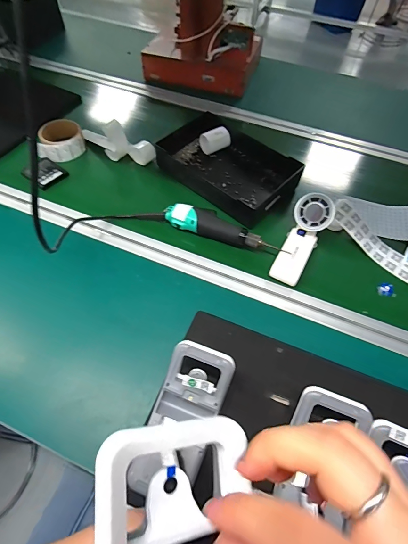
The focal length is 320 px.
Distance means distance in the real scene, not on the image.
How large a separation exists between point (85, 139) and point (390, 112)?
1243 mm

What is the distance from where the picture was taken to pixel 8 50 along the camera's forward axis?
2.908 ft

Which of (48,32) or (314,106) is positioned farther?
(314,106)

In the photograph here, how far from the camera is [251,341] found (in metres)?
0.46

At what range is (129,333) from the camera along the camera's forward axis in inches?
27.46

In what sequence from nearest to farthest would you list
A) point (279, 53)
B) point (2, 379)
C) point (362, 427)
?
point (362, 427)
point (2, 379)
point (279, 53)

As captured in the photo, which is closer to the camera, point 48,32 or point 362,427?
point 362,427

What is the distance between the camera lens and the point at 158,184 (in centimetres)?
68.5

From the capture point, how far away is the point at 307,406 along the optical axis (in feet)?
1.20

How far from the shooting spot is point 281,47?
92.79 inches

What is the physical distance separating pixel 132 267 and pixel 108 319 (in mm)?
129

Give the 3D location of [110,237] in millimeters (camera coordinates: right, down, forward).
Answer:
(-171, -63, 585)

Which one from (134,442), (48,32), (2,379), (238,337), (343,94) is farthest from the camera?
(343,94)

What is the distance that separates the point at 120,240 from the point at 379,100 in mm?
1282

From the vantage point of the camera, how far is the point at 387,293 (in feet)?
1.71

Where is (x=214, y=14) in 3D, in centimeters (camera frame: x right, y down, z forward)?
(2.4, -59.2, 74.1)

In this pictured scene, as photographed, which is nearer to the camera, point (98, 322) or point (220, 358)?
point (220, 358)

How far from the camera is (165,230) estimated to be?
1.940 feet

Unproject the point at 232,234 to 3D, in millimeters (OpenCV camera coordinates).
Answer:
(49, -63, 545)

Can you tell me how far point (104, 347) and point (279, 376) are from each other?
403 mm

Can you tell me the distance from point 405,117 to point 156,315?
1.32m

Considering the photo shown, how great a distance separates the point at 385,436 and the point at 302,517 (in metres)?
0.30

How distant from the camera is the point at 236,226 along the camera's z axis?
55.0cm
